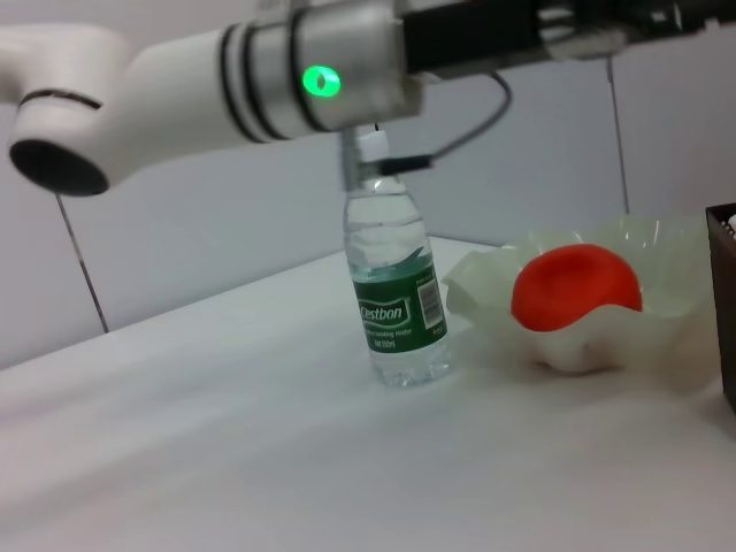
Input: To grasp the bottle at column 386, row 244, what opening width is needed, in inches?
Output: I'd say 2.2in.
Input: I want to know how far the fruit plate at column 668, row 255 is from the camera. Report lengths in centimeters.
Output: I'd estimate 54.8cm.
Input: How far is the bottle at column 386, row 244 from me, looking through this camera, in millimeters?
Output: About 470mm.
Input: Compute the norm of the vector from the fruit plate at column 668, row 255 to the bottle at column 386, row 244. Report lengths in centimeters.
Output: 23.4cm
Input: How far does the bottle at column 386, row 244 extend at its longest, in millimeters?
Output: close to 148mm
